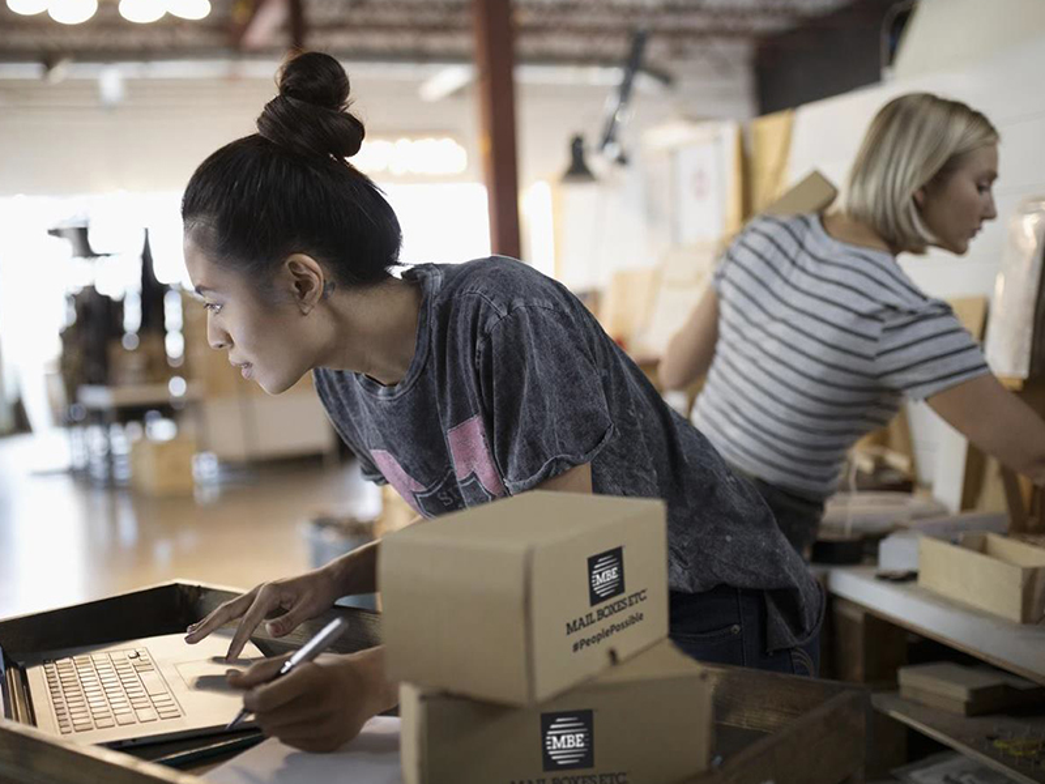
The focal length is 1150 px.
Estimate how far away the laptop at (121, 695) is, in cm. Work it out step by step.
Edge pixels: (9, 689), (261, 658)
Physical size: about 26.7 cm
Apparent size = sqrt((261 - 9)^2 + (689 - 658)^2) = 254 px
Depth = focal length * physical size / apparent size = 1150 * 26.7 / 254 = 120.9 cm
